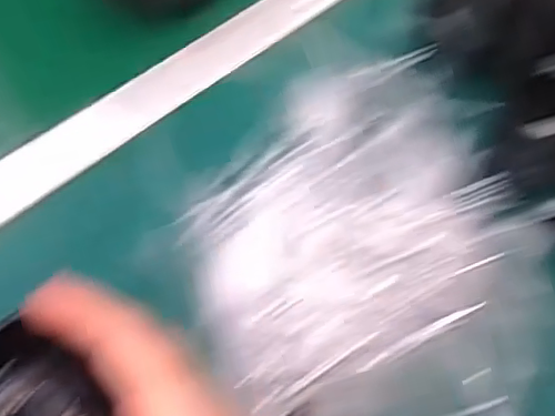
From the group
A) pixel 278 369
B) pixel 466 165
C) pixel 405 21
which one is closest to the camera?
pixel 278 369

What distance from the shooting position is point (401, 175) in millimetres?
420

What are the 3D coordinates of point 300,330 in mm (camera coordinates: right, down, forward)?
(13, 68, 361)

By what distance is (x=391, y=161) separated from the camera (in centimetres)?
42.6

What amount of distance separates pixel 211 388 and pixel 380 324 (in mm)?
145

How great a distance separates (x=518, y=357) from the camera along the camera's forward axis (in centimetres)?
35.5

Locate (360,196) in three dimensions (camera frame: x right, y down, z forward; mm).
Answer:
(54, -7, 416)

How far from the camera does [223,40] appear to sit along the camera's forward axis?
49.1cm

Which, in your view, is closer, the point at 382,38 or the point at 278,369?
the point at 278,369

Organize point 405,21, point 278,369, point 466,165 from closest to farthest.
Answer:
1. point 278,369
2. point 466,165
3. point 405,21

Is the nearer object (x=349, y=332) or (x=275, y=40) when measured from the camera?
(x=349, y=332)

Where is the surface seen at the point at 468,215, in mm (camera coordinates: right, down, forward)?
(120, 5, 397)

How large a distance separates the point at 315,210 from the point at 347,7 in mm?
166

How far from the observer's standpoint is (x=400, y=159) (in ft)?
1.398

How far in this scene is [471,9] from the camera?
44.8 cm

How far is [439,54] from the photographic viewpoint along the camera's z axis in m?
0.450

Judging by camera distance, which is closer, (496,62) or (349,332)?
(349,332)

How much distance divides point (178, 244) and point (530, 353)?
0.708ft

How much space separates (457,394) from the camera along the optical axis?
0.345 metres

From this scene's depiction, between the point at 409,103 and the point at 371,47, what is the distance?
0.054 m

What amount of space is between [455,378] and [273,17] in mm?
296

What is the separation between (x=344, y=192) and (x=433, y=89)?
0.101 meters

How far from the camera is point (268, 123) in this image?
44.5cm
